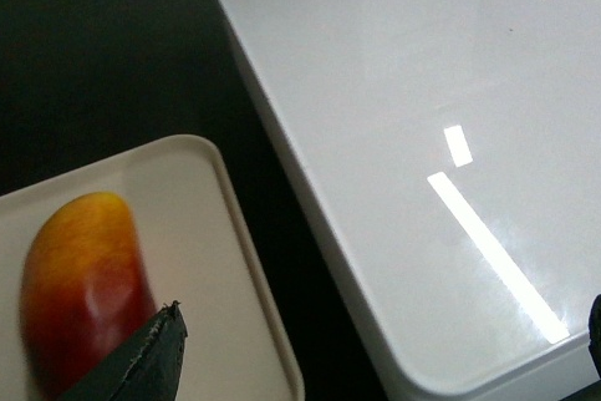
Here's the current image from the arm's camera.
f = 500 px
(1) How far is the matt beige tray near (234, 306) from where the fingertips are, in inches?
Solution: 7.3 in
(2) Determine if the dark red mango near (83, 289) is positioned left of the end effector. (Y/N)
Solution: Y
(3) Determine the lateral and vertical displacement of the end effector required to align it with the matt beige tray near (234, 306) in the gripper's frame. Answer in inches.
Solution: 2.6 in to the left, 4.5 in down
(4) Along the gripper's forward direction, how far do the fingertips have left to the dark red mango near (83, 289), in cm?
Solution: 10.3 cm
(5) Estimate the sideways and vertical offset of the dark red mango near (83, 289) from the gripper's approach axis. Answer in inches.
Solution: 4.9 in to the left, 3.1 in down
